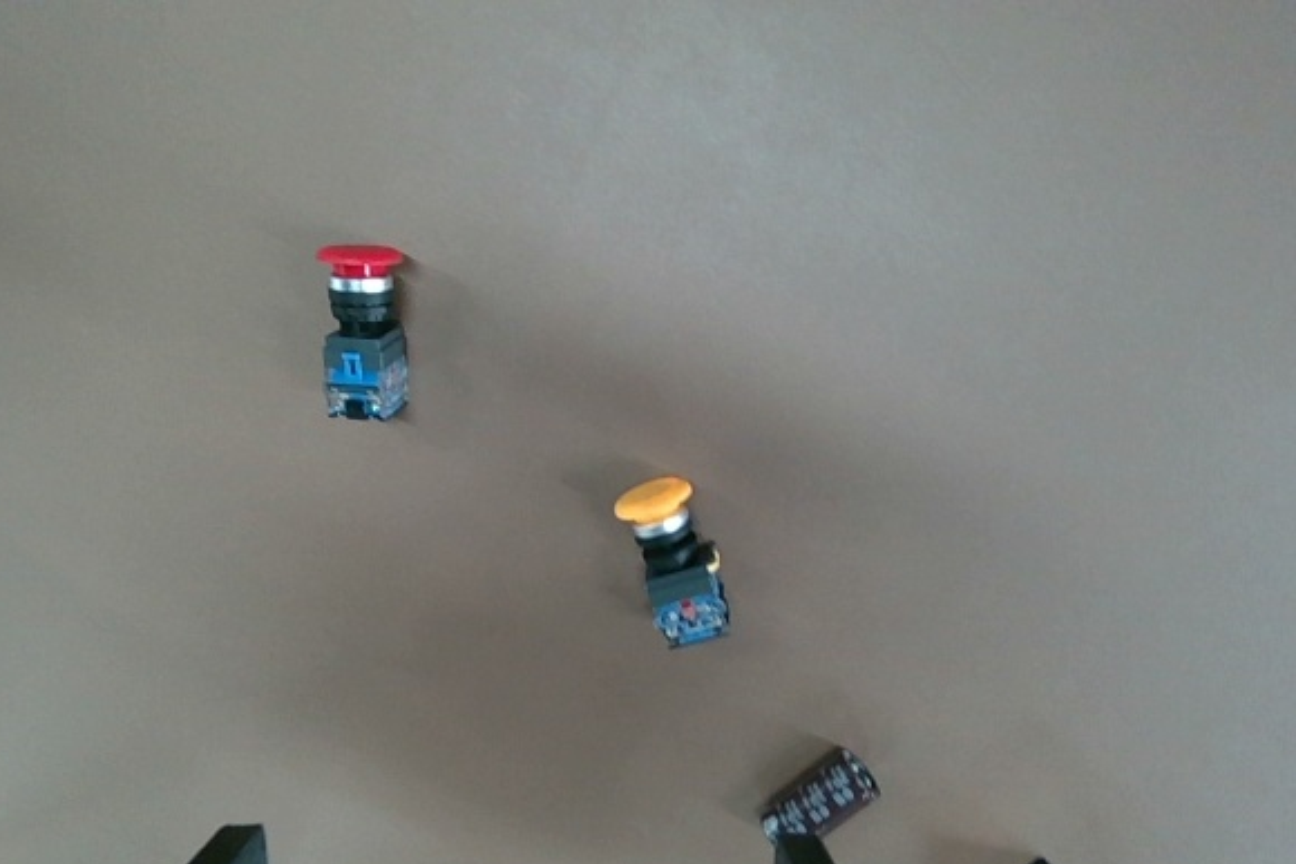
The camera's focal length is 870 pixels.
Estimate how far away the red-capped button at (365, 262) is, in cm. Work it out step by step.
True size ≈ 3.4 cm
Edges: (322, 262), (401, 262)
Apparent size = 401 − 322 = 79 px
Distance = focal length × true size / apparent size = 870 × 3.4 / 79 = 37.4 cm
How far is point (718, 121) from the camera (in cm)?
38.1
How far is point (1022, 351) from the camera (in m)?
0.40
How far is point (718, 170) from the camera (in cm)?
38.7
